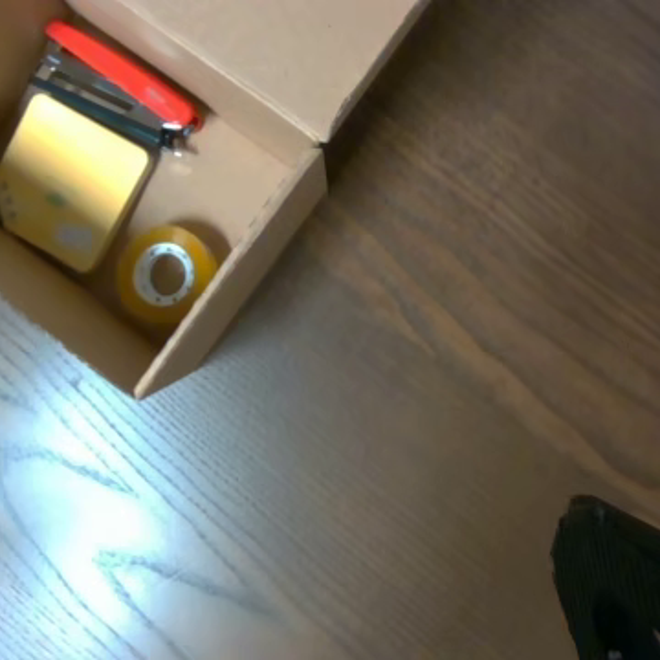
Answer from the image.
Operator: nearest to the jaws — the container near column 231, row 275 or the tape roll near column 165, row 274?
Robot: The container
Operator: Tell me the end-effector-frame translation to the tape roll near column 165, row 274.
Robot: 5.7 cm left / 4.3 cm down / 25.3 cm forward
